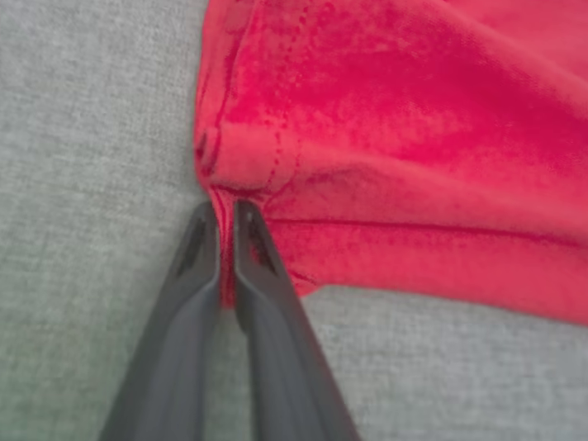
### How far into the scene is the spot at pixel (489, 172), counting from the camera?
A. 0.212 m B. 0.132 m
B. 0.132 m

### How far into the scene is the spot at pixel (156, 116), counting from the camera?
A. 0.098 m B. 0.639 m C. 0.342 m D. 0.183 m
A. 0.098 m

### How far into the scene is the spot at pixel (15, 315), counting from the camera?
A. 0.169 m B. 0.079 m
B. 0.079 m

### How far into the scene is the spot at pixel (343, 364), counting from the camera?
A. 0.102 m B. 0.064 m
A. 0.102 m

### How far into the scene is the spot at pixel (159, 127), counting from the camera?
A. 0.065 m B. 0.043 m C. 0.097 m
C. 0.097 m

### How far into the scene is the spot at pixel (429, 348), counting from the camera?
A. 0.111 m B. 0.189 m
A. 0.111 m

